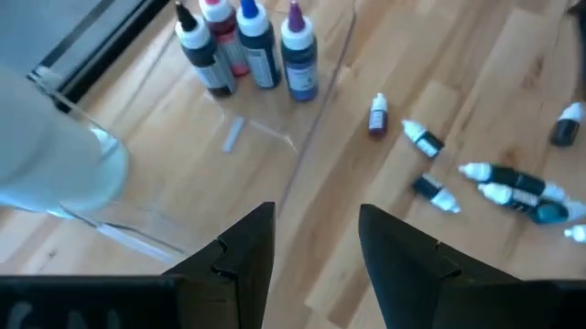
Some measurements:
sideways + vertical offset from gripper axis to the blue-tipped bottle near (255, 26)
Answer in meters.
0.048 m to the left / 0.084 m up

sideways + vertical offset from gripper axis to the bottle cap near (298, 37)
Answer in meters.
0.008 m to the left / 0.074 m up

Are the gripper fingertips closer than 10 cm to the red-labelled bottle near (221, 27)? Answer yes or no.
no

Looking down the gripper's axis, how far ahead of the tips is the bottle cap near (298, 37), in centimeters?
18.5 cm

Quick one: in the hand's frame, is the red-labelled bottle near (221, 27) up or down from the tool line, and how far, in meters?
0.086 m up

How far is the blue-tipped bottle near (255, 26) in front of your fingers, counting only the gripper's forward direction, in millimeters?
203 mm

